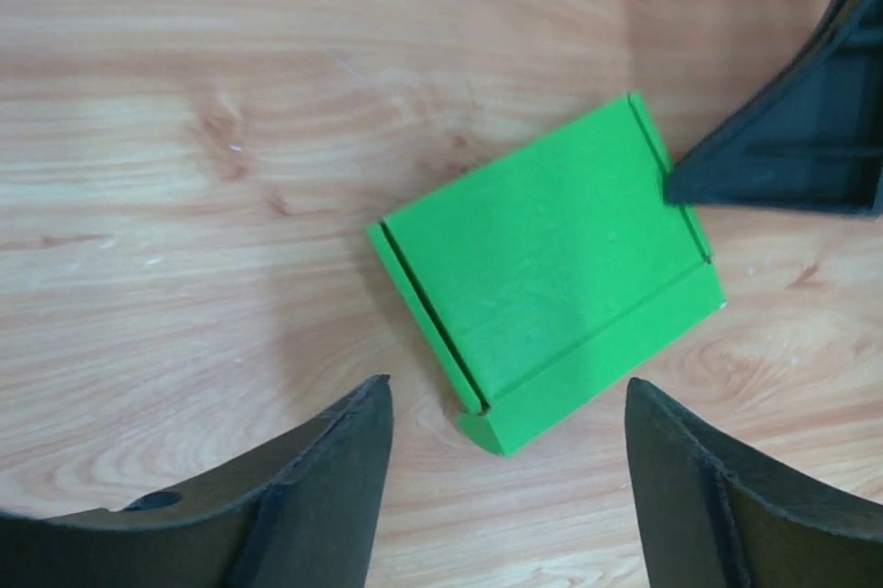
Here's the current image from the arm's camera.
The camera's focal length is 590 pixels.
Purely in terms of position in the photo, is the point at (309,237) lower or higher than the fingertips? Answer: higher
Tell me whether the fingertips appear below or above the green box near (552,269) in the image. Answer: below
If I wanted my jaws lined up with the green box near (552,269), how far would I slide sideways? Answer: right by 16 millimeters
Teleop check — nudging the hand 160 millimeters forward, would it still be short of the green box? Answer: no
